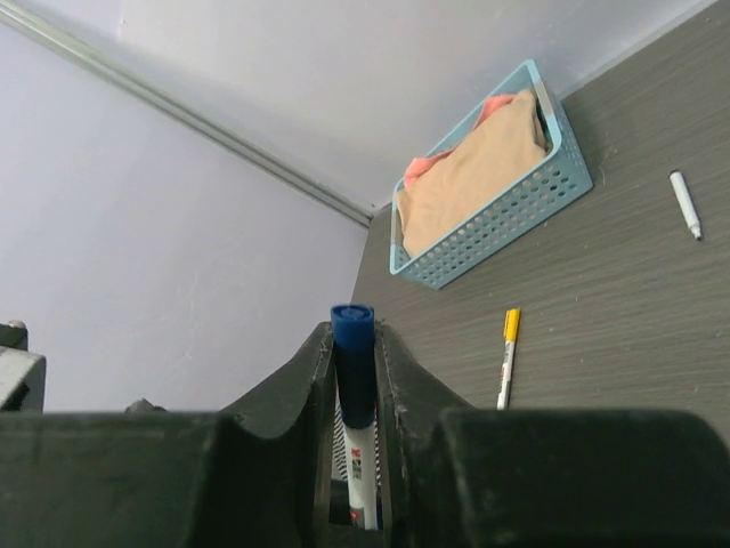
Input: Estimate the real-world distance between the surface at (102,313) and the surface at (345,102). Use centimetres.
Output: ~54.1 cm
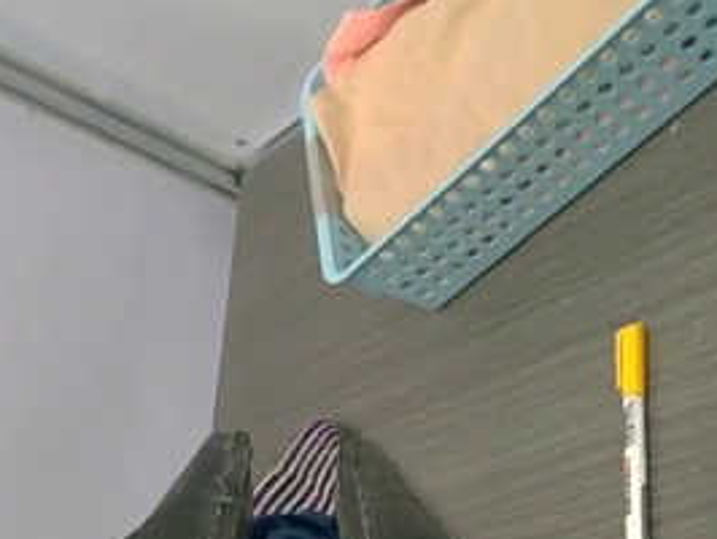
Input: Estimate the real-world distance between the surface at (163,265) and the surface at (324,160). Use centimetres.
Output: ~30.4 cm
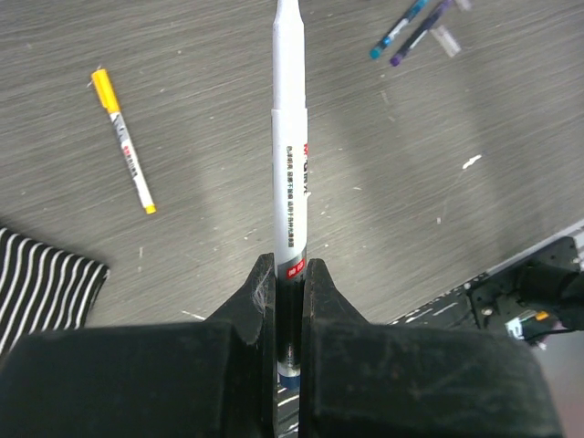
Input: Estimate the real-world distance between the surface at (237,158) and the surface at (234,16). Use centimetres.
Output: ~14.6 cm
